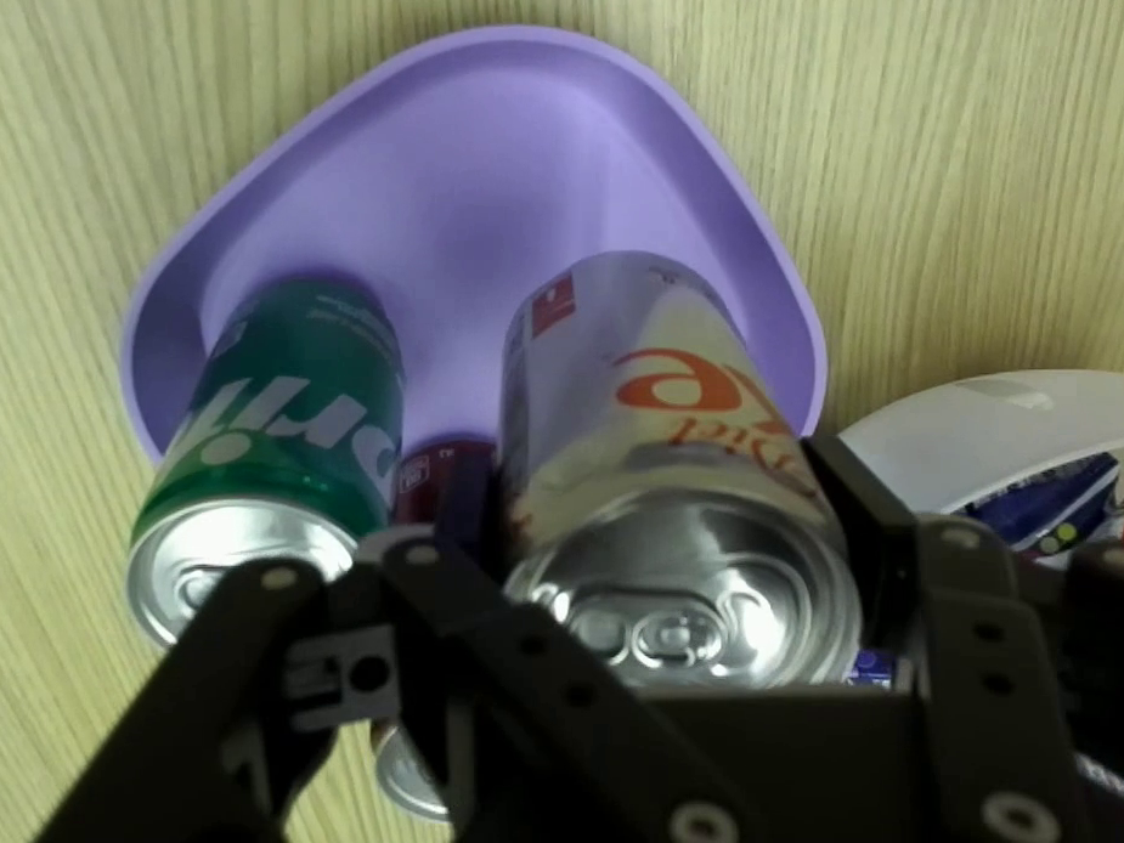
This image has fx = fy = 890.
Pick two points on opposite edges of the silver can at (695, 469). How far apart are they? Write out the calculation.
True span ≈ 4.9 cm
Opposite edges: (502, 479), (807, 464)
Span in the image = √((807 − 502)² + (479 − 464)²) = 305 px
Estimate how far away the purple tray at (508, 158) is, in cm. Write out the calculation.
True span ≈ 16.1 cm
Opposite edges: (165, 250), (769, 225)
Span in the image = √((769 − 165)² + (250 − 225)²) = 605 px
Depth = focal length × true span / span in the image = 890 × 16.1 / 605 = 23.7 cm
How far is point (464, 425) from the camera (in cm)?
29.7
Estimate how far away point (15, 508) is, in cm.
30.4
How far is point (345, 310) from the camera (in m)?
0.247
